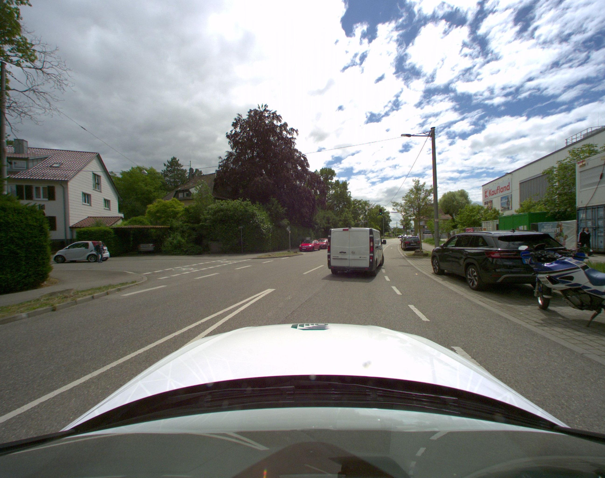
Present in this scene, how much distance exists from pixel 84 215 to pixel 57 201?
278 cm

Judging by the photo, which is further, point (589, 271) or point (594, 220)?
point (594, 220)

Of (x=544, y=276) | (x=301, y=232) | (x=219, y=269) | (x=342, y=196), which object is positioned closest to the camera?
(x=544, y=276)

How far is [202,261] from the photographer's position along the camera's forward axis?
17141 millimetres

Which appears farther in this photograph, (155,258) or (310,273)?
(155,258)

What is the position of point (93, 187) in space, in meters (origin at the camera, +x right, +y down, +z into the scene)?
(-24.77, -5.70, 26.22)

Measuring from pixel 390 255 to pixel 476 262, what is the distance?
483 inches

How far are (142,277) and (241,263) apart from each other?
5752 millimetres

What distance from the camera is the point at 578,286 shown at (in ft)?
12.5

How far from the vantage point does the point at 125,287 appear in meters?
8.06

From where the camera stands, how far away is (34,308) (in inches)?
213

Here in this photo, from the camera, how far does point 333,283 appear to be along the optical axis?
7.53 meters

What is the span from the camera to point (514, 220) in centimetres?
2079

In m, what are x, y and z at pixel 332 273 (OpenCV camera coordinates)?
(1.09, 1.49, 9.44)

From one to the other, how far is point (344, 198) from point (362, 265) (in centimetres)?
4811

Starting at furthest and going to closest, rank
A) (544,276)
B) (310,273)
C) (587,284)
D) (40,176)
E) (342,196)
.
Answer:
(342,196) → (40,176) → (310,273) → (544,276) → (587,284)

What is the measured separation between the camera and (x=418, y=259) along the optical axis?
14756 mm

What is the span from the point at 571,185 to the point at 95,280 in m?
29.5

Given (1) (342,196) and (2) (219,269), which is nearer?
(2) (219,269)

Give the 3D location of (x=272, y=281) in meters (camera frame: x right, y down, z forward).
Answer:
(-1.23, 1.55, 8.15)

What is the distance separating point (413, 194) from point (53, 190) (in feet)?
109

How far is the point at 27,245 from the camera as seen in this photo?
7903 mm

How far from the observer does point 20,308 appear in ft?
18.5
